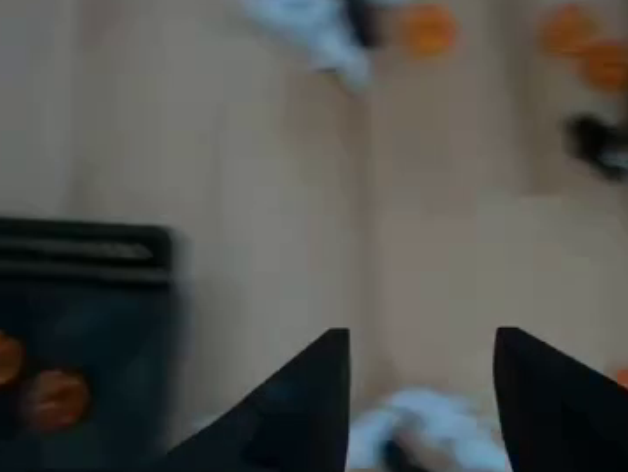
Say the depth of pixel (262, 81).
10.9 inches
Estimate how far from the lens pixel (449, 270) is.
9.7 inches
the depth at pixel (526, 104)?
10.4 inches
